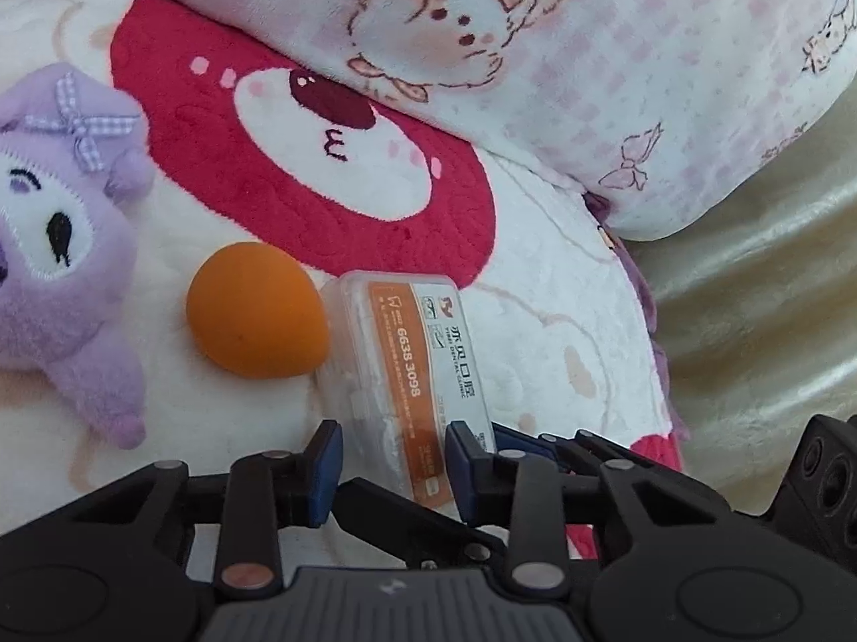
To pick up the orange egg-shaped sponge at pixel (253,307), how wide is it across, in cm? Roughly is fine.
4

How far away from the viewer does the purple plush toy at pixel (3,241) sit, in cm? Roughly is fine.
9

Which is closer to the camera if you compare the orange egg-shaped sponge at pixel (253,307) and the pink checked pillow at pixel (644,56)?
orange egg-shaped sponge

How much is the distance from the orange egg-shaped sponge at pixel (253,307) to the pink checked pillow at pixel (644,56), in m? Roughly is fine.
0.29

